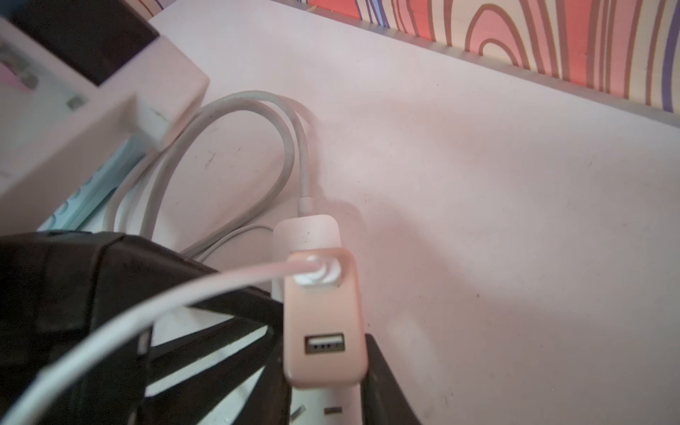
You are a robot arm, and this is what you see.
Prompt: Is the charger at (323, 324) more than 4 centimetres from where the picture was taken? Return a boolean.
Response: True

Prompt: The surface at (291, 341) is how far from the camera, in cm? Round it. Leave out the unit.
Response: 7

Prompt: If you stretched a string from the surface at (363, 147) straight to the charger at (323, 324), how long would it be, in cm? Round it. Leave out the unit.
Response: 14

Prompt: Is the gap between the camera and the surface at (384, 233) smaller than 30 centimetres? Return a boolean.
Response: True

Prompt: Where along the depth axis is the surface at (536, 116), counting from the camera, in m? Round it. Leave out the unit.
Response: 0.18

